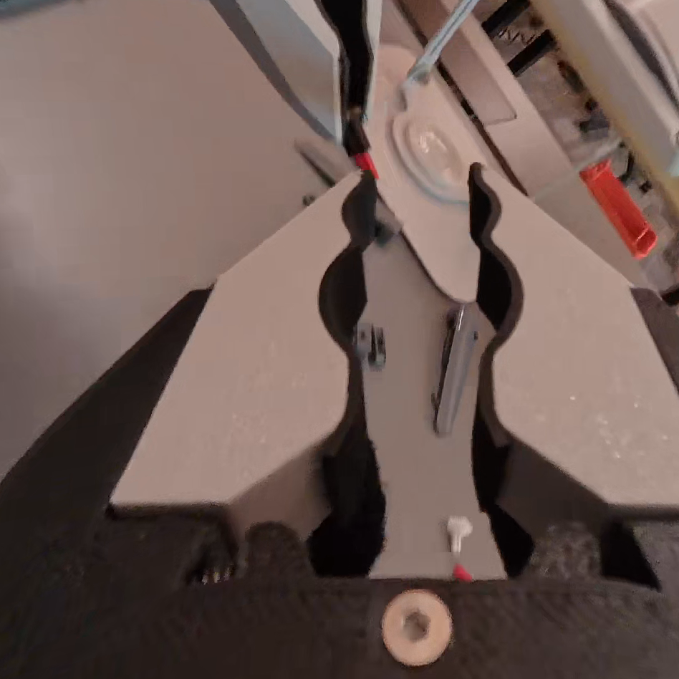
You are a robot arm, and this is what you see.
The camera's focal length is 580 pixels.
(1) How far away from the viewer does point 572,98 sit?
a. 4664 millimetres
b. 6875 millimetres
c. 3164 millimetres
Solution: c.
(2) What's the camera's distance to point 649,475?
a. 44 millimetres
b. 66 millimetres
Solution: b.
(3) Which is closer to the camera if you compare point 473,270 and point 3,354?
a. point 473,270
b. point 3,354
Solution: b.
(4) What depth does the camera see point 492,256 at?
a. 98 millimetres
b. 68 millimetres
Solution: a.
(5) When you look at this photo, can you tell me which of the two, point 319,179 or point 391,468, is positioned farther away from the camera that took it?
a. point 319,179
b. point 391,468
Solution: a.
(6) How far would I have to move to get from point 572,98 to point 473,270 in a straight line?
a. 1805 millimetres
b. 964 millimetres
c. 514 millimetres
d. 3382 millimetres
Solution: d.
